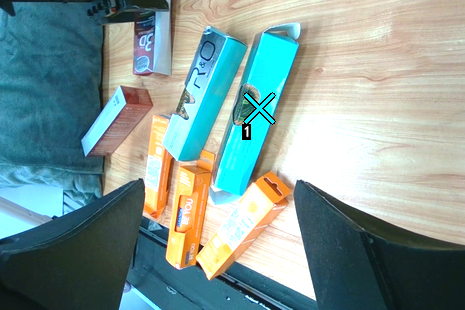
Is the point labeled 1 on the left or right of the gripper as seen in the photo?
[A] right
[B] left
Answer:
A
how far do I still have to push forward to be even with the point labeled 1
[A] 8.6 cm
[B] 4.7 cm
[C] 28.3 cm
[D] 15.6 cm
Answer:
D
